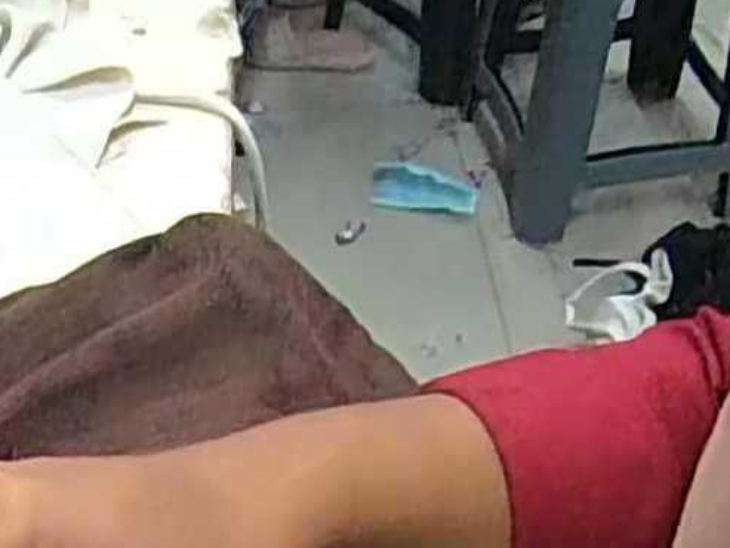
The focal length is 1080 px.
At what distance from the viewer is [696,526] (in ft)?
0.975

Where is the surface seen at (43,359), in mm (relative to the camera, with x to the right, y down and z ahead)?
(-115, 31, 382)

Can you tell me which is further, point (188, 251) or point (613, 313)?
point (613, 313)

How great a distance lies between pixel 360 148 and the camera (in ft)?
5.238

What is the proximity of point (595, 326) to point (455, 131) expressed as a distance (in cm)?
66.0

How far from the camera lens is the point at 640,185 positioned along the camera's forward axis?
4.998ft

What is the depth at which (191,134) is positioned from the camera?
1.787ft

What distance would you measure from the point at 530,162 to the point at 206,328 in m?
1.142

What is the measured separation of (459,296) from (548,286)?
125 mm

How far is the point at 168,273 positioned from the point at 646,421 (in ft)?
0.593

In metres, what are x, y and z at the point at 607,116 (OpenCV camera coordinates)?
(0.377, -0.247, 1.712)

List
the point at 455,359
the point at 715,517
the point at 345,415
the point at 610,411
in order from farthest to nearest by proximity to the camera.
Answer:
the point at 455,359 > the point at 610,411 > the point at 345,415 > the point at 715,517

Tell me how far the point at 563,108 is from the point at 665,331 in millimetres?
1082

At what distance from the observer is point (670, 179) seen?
1.510m

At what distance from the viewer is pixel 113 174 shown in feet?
1.712

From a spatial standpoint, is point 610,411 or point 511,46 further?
point 511,46

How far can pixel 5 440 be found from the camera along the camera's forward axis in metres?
0.354

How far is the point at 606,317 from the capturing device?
41.22 inches

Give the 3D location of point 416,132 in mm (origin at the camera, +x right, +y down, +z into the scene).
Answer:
(78, -215, 1646)

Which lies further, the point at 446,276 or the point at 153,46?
the point at 446,276

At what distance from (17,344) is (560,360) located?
0.195 meters

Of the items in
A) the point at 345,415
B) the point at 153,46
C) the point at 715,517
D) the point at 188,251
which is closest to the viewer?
the point at 715,517

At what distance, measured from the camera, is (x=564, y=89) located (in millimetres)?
1433
